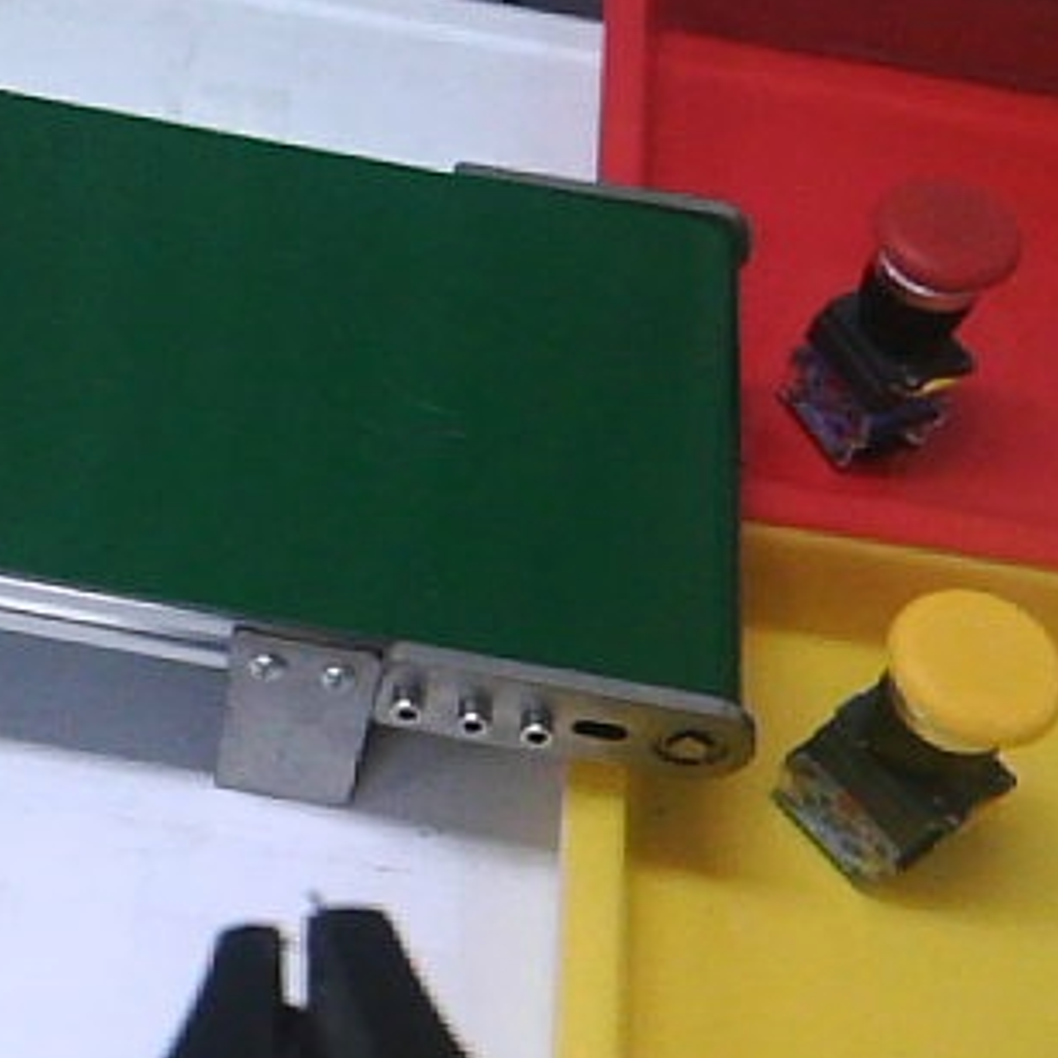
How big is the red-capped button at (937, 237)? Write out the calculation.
Actual size: about 3.5 cm
Edges: (877, 237), (1018, 237)
Size in the image = 1018 - 877 = 141 px
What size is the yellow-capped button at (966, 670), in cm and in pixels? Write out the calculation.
Actual size: about 3.7 cm
Edges: (896, 688), (1056, 648)
Size in the image = sqrt((1056 - 896)^2 + (688 - 648)^2) = 165 px
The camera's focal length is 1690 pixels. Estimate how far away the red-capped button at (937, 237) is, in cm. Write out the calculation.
Distance from the camera = focal length * actual size / size in the image = 1690 * 3.5 / 141 = 42.0 cm
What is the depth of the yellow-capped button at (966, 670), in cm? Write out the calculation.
Distance from the camera = focal length * actual size / size in the image = 1690 * 3.7 / 165 = 37.9 cm
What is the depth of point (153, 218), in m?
0.42
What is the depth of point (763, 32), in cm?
58.8
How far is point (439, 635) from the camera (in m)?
0.36
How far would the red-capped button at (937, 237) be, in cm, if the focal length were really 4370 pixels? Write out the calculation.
Distance from the camera = focal length * actual size / size in the image = 4370 * 3.5 / 141 = 108.5 cm
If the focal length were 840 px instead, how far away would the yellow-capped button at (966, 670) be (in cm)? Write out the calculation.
Distance from the camera = focal length * actual size / size in the image = 840 * 3.7 / 165 = 18.8 cm
